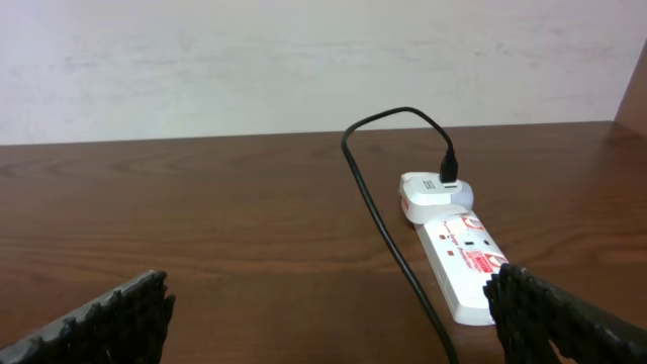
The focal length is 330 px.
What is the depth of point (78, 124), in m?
0.603
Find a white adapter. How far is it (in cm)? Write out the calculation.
Location: (466, 257)
Endpoints: (428, 258), (486, 231)
Apparent span = √((486 − 428)² + (258 − 231)²) = 64 px
Actual span ≈ 6.2 cm
Depth = focal length × actual span / apparent span = 330 × 6.2 / 64 = 32.0 cm
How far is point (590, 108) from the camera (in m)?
0.605
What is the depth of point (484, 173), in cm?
46.2
